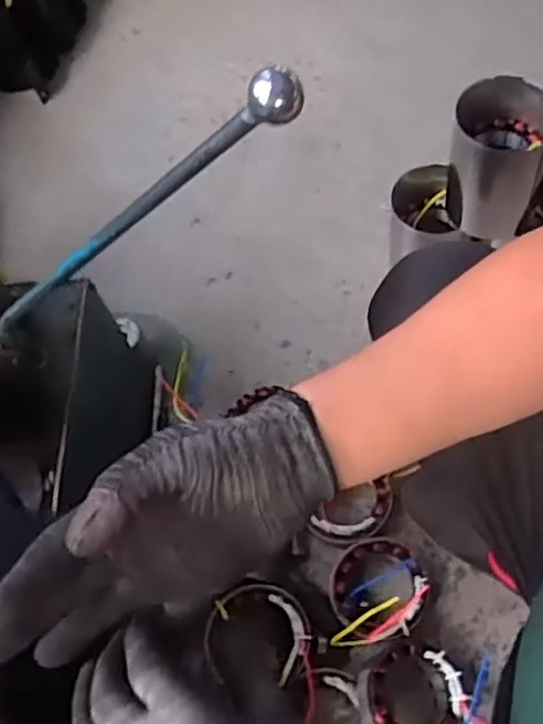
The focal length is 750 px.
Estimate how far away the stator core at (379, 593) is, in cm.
88.9
